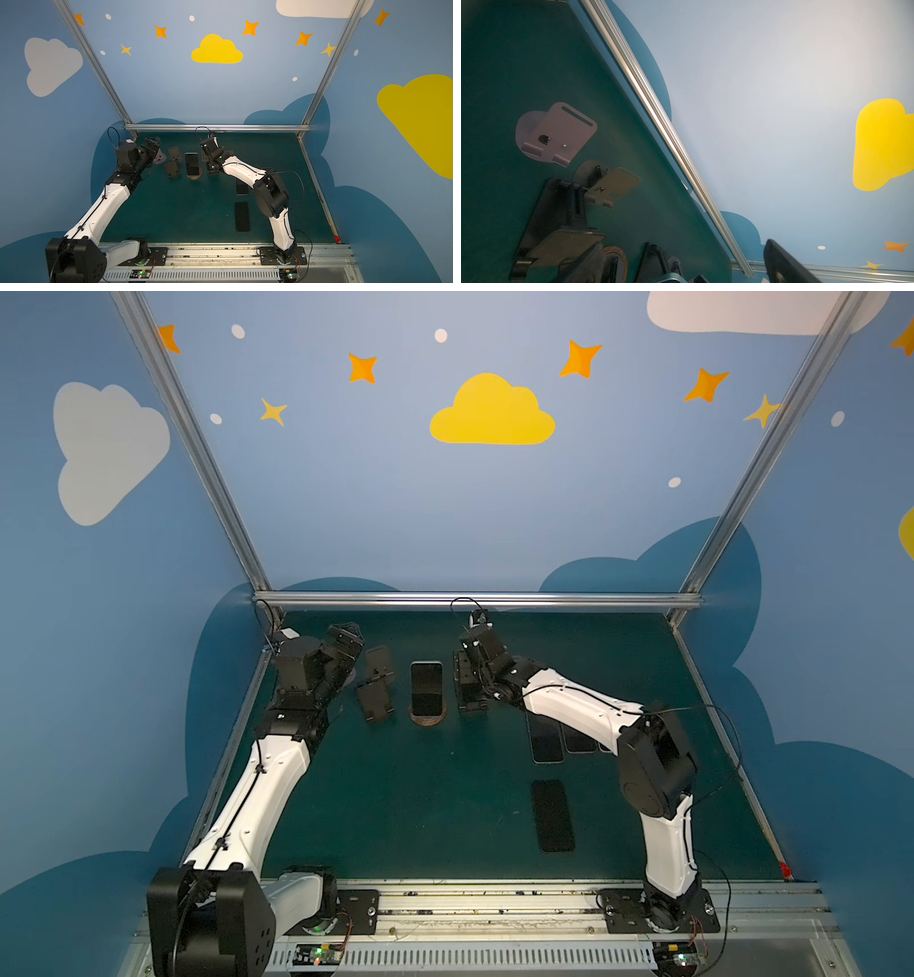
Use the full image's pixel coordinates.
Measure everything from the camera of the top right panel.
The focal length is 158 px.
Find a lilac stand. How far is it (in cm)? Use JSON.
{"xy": [559, 130], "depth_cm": 21.9}
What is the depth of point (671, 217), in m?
0.50
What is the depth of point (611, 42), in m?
0.34
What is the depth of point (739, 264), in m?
0.77
